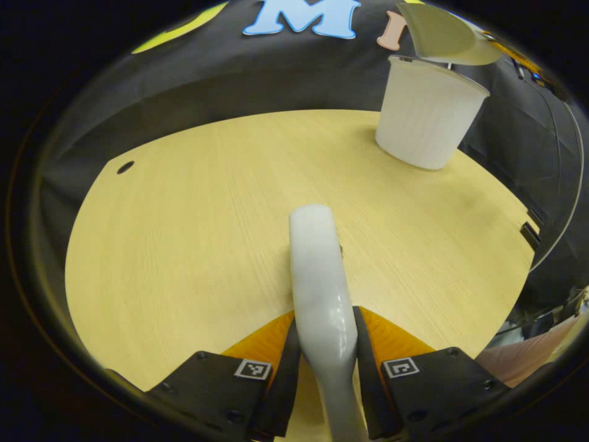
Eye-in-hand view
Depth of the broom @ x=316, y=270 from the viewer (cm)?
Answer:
11.9 cm
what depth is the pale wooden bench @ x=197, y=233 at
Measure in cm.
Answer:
21.9 cm
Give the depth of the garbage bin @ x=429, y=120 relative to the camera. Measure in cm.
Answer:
22.7 cm
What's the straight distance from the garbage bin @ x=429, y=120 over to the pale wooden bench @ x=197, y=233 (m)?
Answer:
0.394 m
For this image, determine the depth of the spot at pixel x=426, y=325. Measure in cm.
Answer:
13.7 cm
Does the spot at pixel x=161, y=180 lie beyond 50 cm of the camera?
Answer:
no
